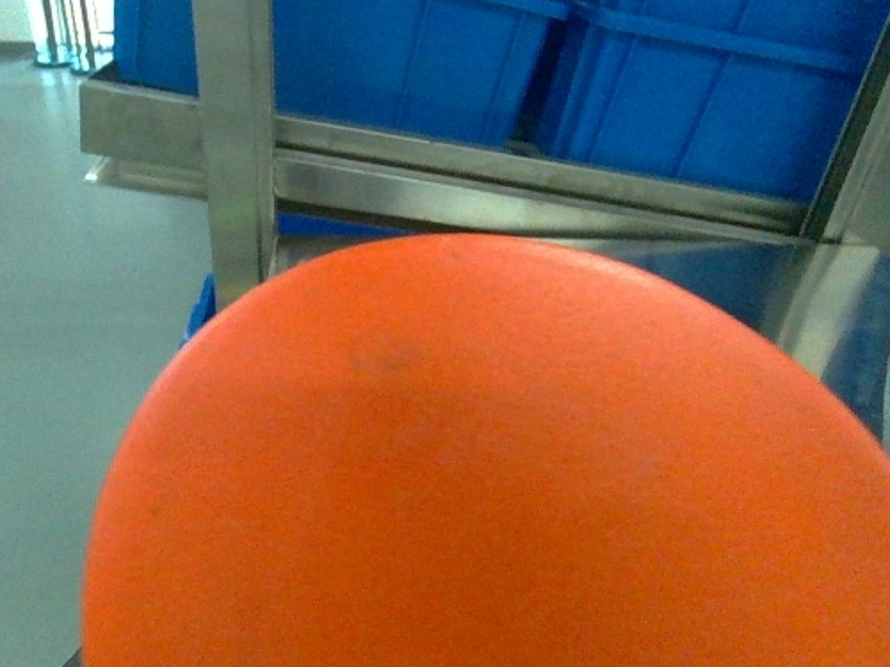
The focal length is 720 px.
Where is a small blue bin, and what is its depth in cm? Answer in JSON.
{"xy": [663, 98], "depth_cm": 73.7}
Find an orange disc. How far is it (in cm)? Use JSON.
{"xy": [465, 493], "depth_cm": 6.4}
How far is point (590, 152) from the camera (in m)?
0.770
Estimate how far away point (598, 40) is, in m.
0.711
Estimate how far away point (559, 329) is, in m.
0.075
